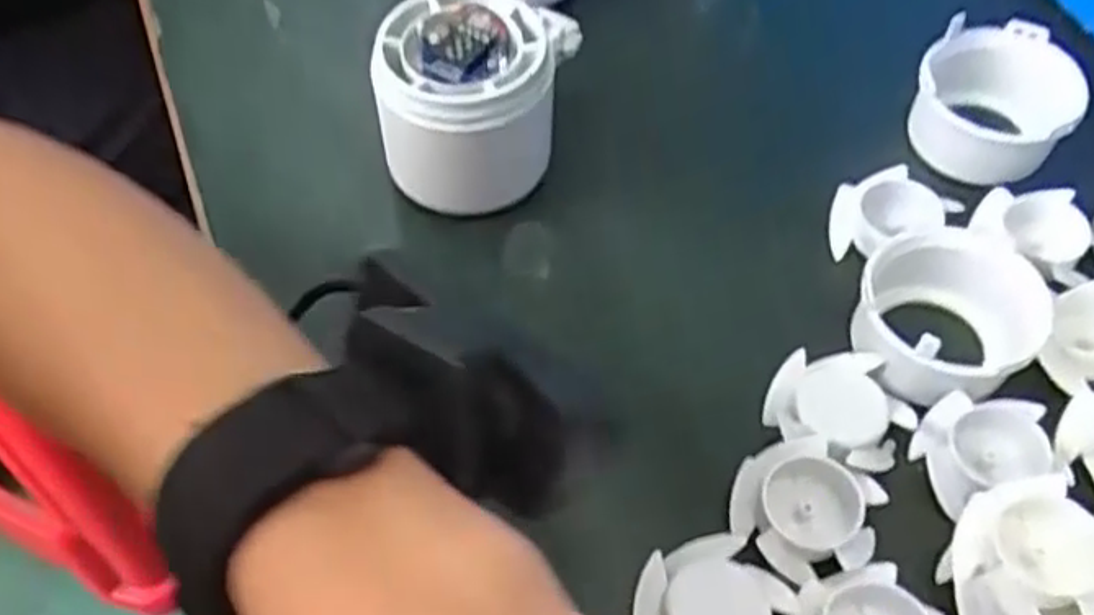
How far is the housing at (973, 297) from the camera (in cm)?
29.3
